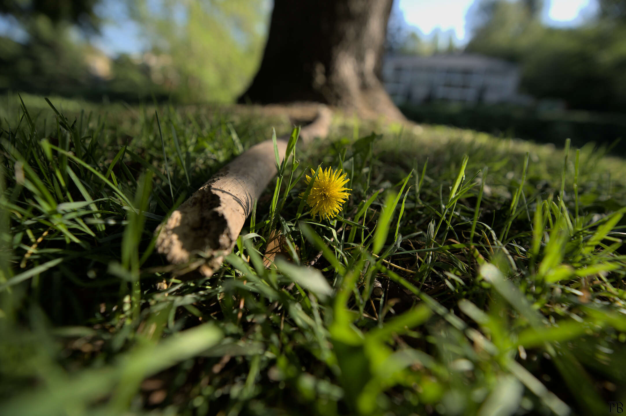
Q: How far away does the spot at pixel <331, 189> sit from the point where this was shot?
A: about 259 mm
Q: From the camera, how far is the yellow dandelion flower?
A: about 261 mm
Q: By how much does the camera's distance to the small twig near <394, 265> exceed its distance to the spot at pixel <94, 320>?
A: about 59 mm
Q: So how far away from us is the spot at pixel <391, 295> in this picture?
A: about 248 mm
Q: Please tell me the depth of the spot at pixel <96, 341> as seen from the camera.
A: about 189 mm
